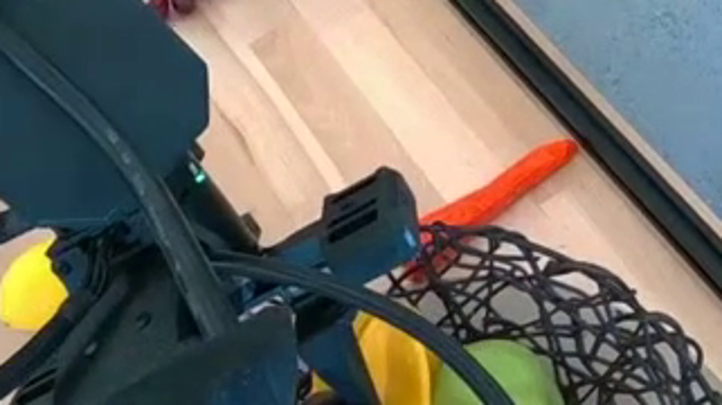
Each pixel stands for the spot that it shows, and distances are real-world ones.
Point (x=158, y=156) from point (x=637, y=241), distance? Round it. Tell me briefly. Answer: Best guess: 36 cm.
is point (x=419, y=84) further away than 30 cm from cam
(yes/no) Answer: yes
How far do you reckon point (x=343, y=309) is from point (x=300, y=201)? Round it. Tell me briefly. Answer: Estimated: 27 cm.
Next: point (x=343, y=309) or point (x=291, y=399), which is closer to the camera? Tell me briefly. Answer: point (x=291, y=399)
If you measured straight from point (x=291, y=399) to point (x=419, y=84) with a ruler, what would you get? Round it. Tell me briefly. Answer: ~45 cm
